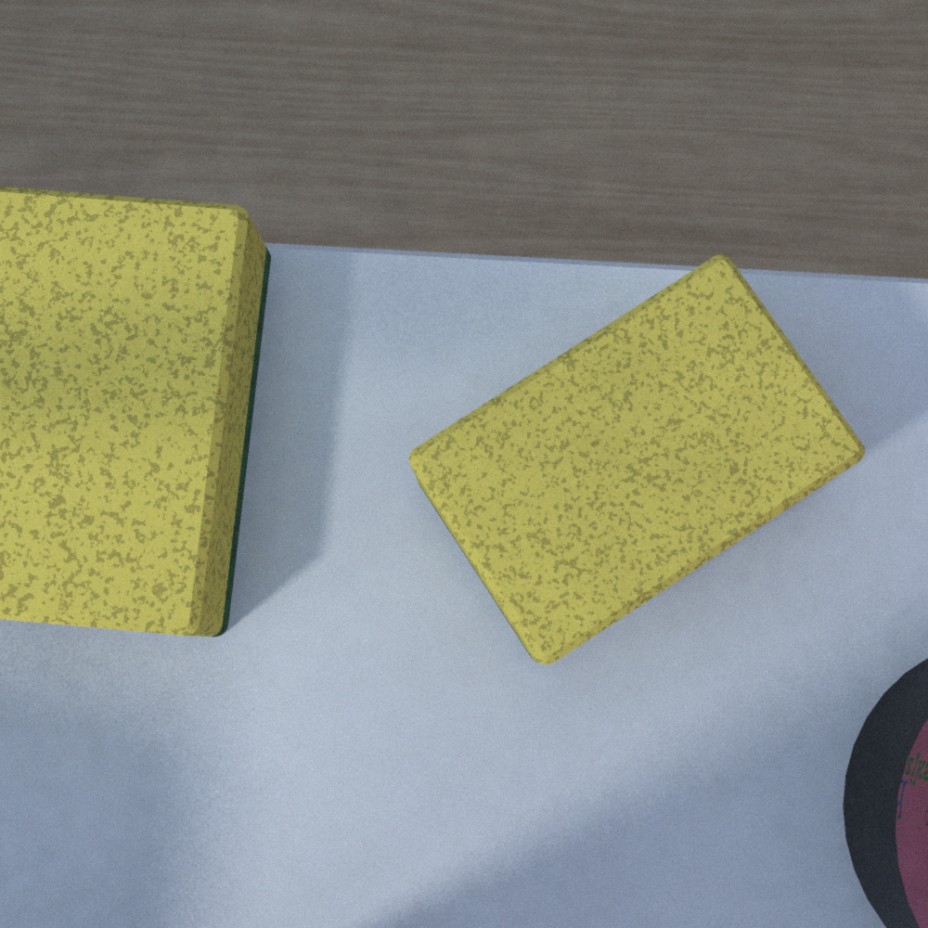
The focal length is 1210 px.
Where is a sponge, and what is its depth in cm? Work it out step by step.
Position in the image: (634, 458)
Endpoints: (471, 563), (796, 350)
Size in the image = √((796 - 471)² + (563 - 350)²) = 389 px
Real size ≈ 9.1 cm
Distance from the camera = focal length · real size / size in the image = 1210 · 9.1 / 389 = 28.3 cm
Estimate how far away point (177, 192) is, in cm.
103.2
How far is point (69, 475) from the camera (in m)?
0.285
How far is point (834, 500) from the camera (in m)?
0.314
